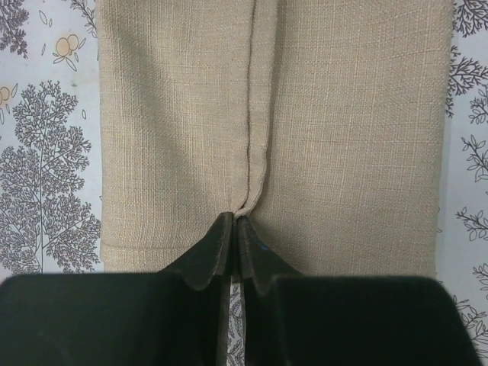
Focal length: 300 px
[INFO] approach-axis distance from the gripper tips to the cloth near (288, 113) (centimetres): 3.5
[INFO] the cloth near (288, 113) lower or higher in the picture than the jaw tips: higher
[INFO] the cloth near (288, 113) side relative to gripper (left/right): right
